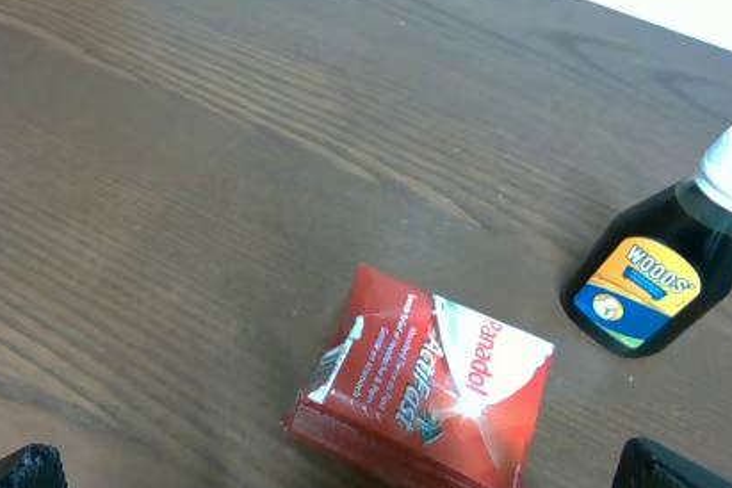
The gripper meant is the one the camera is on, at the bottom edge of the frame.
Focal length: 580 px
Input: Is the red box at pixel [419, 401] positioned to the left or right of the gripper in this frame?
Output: right
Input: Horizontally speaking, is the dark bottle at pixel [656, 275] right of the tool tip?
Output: yep
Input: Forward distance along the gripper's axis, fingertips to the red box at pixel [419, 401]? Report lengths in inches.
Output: approximately 3.6 in
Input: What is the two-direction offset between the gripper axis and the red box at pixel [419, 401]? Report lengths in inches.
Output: right: 1.3 in / down: 2.3 in
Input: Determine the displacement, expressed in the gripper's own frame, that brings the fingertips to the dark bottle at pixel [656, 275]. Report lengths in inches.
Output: right: 5.3 in / down: 1.3 in / forward: 5.5 in
